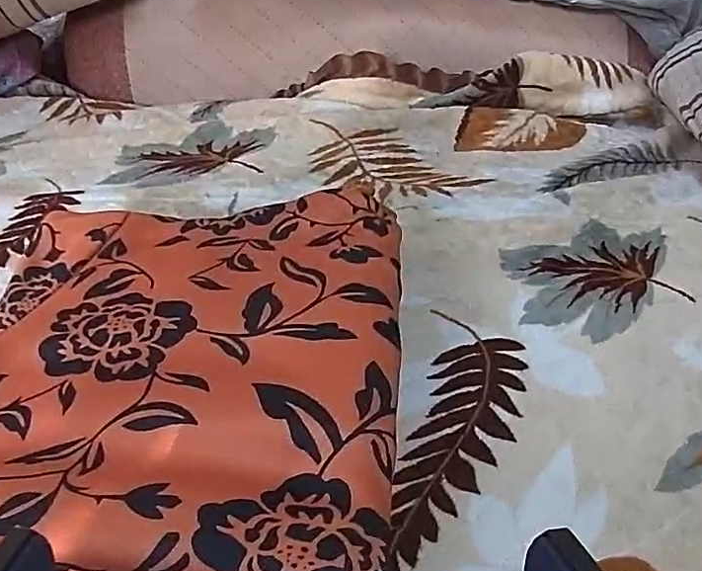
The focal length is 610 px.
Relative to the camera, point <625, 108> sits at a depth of 67.7cm.
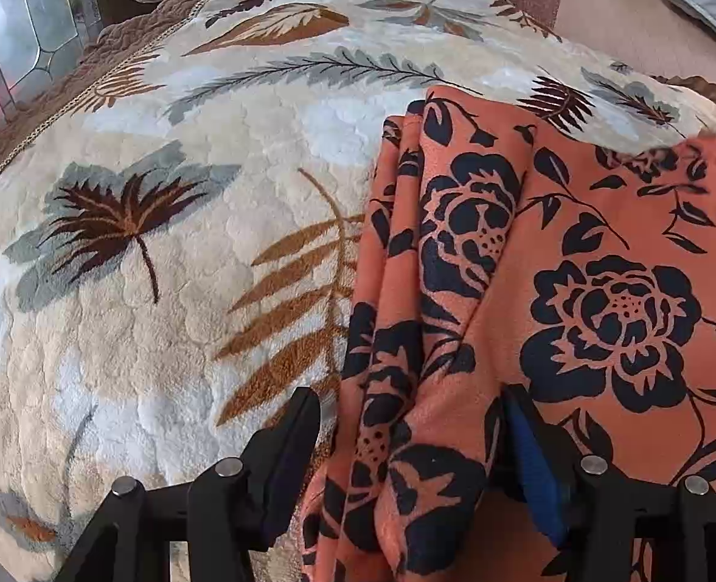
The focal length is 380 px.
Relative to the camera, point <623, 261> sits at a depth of 11.2cm.
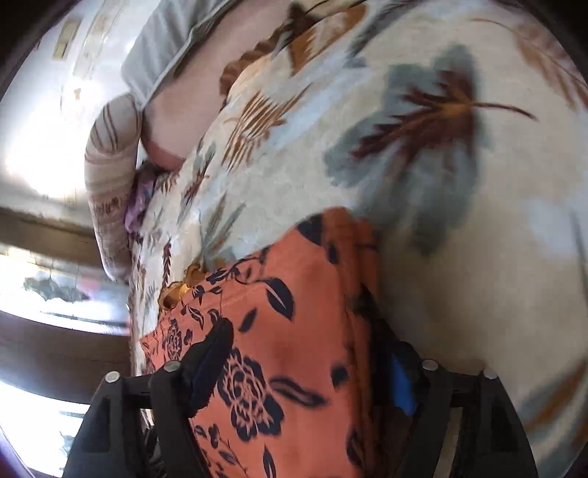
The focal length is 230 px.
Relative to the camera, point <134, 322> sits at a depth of 61.9cm.
